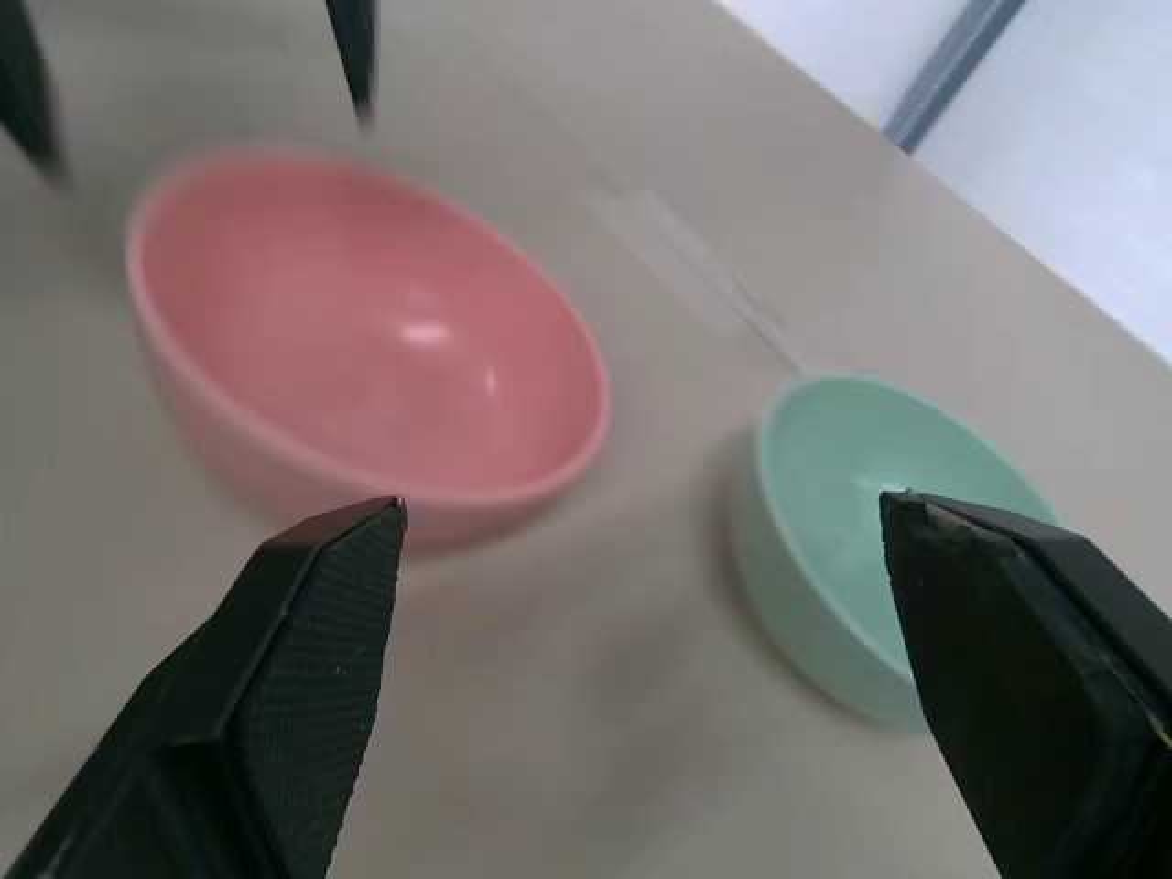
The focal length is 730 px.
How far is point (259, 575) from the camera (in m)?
0.072
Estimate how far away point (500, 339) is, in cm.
26.9
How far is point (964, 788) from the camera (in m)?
0.078
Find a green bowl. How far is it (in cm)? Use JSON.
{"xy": [839, 438], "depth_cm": 28.5}
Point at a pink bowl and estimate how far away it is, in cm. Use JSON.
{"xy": [462, 370], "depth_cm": 26.5}
